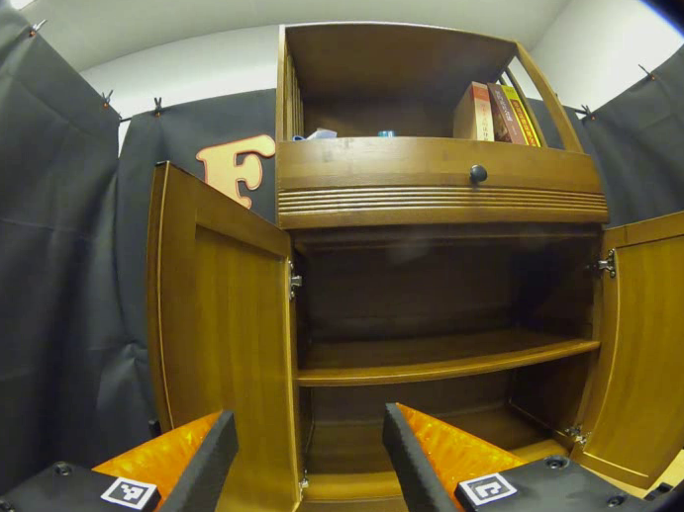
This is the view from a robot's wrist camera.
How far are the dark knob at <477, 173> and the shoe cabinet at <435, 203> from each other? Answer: 8.7cm
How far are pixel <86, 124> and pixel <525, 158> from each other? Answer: 117.3cm
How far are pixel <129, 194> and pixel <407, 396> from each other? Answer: 112.5cm
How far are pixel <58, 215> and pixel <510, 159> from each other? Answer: 102.6cm
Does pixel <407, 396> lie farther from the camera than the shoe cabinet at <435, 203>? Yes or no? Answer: yes
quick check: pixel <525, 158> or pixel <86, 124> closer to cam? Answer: pixel <525, 158>
